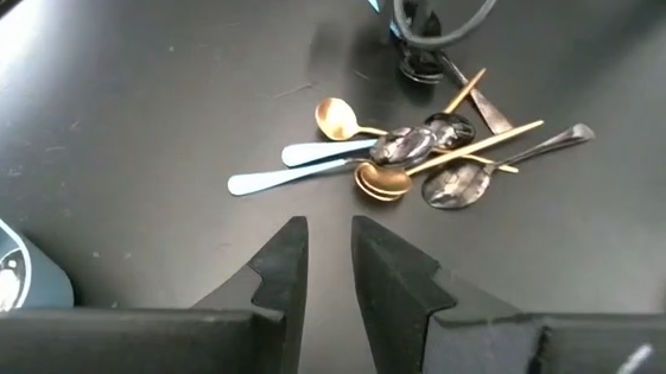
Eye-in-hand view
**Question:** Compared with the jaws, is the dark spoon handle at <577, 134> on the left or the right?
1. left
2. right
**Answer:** 2

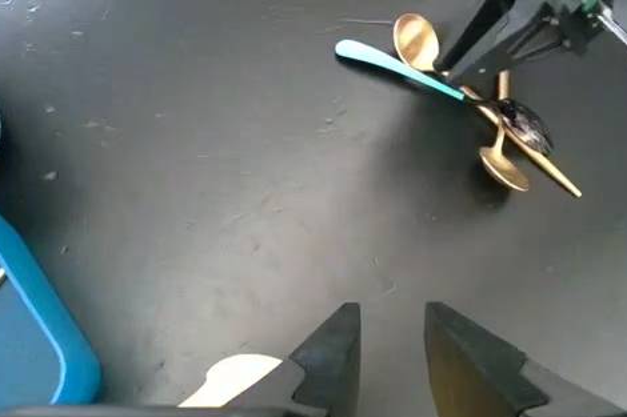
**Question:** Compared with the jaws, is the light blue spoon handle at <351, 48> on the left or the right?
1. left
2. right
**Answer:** 1

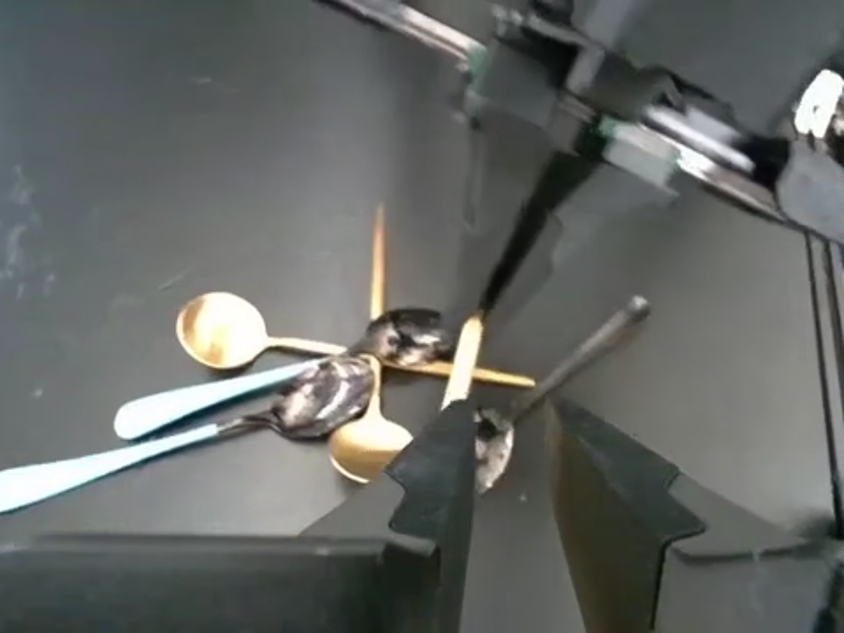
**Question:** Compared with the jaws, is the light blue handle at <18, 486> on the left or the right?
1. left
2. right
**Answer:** 1

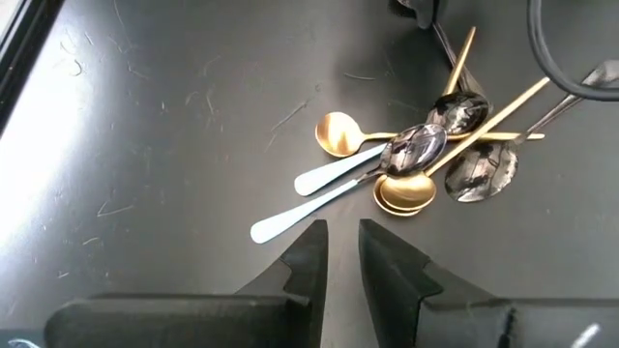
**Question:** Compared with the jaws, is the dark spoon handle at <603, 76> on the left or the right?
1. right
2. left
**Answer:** 1

